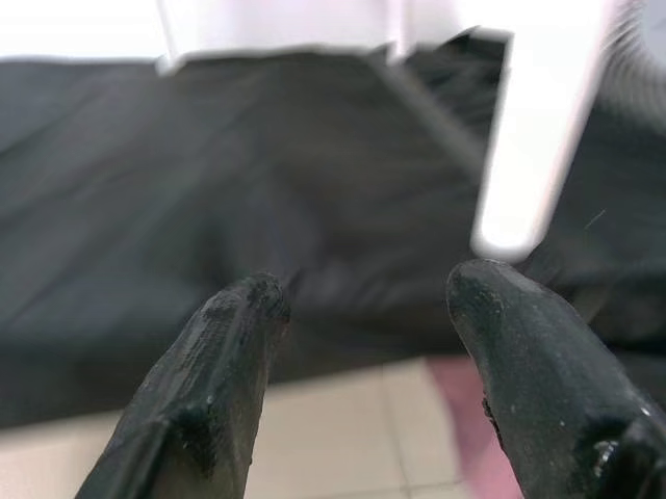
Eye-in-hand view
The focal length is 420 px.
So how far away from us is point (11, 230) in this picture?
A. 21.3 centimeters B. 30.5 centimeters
A
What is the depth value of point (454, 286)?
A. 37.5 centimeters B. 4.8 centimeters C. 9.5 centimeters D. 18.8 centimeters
C
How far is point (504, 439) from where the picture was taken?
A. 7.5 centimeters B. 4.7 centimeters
A
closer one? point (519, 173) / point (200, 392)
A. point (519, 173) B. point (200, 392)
B
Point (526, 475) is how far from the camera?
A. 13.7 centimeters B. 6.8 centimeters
B
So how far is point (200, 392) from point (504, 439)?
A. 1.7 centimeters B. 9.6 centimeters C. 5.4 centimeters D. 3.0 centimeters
C
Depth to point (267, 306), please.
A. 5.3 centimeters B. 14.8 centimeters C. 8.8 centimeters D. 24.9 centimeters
C
